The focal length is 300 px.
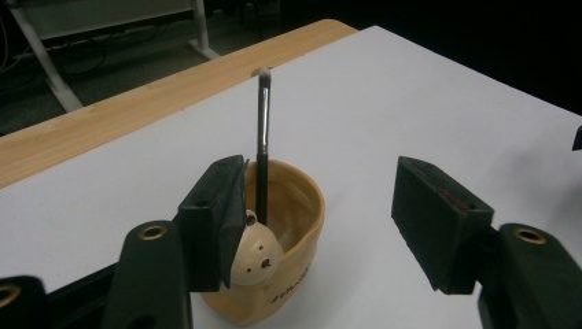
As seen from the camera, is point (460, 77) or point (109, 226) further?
point (460, 77)

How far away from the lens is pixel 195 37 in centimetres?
182.9

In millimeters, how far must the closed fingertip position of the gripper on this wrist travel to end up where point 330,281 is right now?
136

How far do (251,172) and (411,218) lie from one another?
0.120 meters

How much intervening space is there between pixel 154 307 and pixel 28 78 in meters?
1.951

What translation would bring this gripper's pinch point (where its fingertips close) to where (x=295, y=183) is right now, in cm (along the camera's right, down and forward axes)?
(-0.7, 0.4, 7.9)

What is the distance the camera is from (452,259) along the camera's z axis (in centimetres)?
7.2

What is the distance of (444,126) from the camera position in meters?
0.360

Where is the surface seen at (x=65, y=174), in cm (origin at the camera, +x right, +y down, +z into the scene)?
(-20.2, 0.9, 26.4)

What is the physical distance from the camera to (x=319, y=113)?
355mm

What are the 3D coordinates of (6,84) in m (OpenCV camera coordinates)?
(-1.358, -0.384, 1.412)

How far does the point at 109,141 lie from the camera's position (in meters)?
0.322

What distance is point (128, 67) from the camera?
155.3cm

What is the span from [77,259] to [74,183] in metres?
0.076

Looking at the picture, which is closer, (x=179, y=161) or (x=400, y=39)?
(x=179, y=161)

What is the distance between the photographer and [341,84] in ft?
1.317

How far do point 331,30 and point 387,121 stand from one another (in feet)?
0.917

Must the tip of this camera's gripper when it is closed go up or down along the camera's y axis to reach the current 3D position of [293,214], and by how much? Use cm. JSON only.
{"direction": "down", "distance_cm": 2.8}

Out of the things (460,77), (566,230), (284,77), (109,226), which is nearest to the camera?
(109,226)

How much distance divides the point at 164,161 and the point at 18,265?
0.127 m

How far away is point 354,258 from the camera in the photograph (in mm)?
237

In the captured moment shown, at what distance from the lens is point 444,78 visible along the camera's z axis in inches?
17.13

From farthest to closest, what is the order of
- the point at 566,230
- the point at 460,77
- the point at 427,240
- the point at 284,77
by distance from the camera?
the point at 460,77 > the point at 284,77 > the point at 566,230 > the point at 427,240

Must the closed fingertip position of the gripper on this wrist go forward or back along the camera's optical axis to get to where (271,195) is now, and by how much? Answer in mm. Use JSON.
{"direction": "forward", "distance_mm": 99}

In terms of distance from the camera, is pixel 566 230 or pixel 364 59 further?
pixel 364 59

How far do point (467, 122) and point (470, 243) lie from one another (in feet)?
1.167

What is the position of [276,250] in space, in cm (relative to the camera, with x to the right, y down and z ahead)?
(-0.7, 3.9, 13.5)
